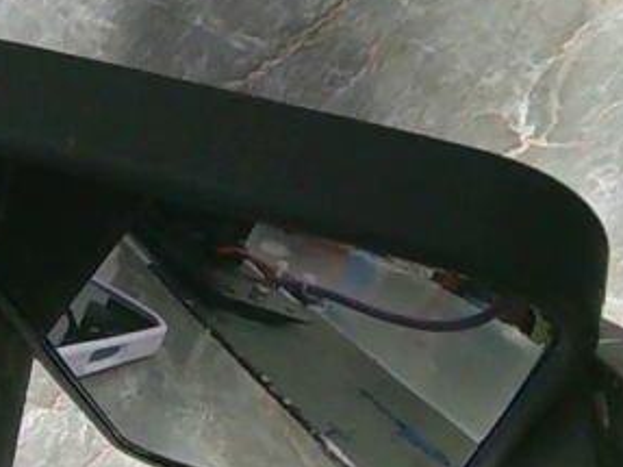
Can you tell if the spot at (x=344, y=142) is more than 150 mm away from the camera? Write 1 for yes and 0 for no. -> 0
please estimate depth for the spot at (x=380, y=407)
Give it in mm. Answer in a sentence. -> I'd estimate 116 mm.
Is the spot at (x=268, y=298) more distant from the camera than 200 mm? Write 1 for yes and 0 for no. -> 0
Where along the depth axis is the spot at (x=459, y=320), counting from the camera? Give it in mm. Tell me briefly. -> Roughly 88 mm.
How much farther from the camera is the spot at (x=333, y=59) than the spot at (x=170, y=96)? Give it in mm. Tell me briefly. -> Roughly 82 mm.
